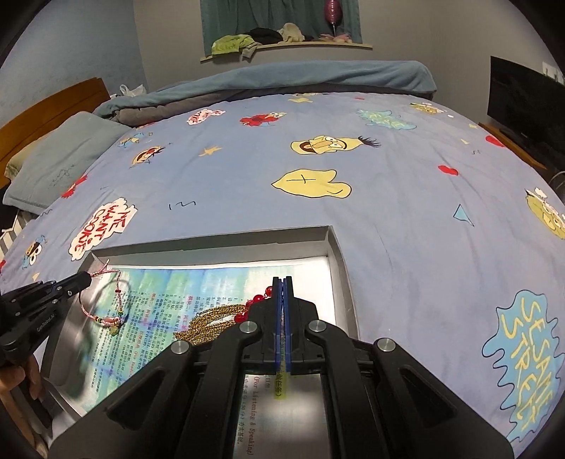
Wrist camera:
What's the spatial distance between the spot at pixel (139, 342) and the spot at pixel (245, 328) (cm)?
Roughly 14.3 cm
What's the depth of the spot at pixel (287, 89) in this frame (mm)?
Roughly 803 mm
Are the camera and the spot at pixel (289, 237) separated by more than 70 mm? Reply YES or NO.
YES
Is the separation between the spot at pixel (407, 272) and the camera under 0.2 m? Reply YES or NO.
YES
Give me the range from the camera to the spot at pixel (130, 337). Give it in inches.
Roughly 5.8 in
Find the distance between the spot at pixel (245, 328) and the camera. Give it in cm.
Roughly 7.7 cm
